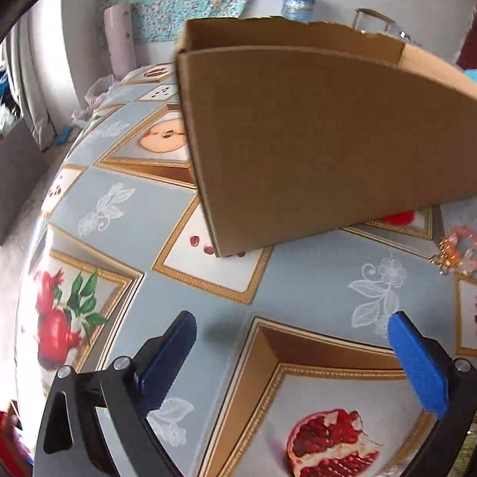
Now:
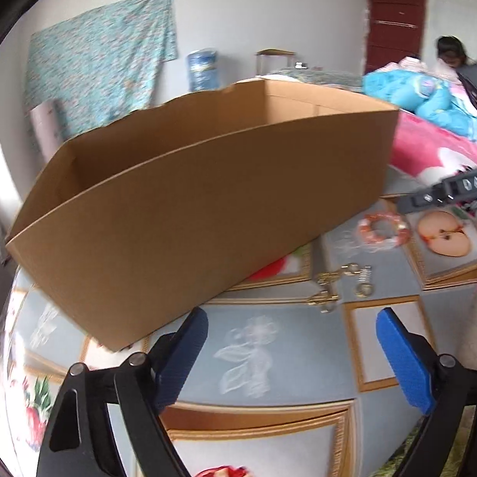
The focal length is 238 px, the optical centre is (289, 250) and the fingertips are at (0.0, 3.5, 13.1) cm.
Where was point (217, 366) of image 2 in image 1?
[351, 297]
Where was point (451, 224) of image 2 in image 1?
out of view
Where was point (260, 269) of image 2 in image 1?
[393, 214]
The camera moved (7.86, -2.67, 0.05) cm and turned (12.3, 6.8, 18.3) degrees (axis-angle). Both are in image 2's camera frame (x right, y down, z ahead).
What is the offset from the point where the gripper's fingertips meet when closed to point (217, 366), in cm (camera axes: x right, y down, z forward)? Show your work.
In image 1: (351, 297)
Lens distortion: too large to triangulate
Estimated depth ≈ 13.4 cm
Right of the camera ≈ -4.6 cm
Down from the camera ≈ 7.4 cm
From the fingertips = (right, down, depth) - fingertips = (-4.6, 7.4, 13.4) - (0.0, 3.5, 13.1) = (-4.6, 3.9, 0.3) cm
Between the fingers? no
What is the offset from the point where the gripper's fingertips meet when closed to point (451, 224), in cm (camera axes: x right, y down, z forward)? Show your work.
In image 1: out of view, so can't triangulate
Estimated depth ≈ 22.7 cm
Right of the camera ≈ 18.7 cm
Down from the camera ≈ -2.9 cm
From the fingertips = (right, down, depth) - fingertips = (18.7, -2.9, 22.7) - (0.0, 3.5, 13.1) = (18.7, -6.4, 9.6) cm
Between the fingers? no
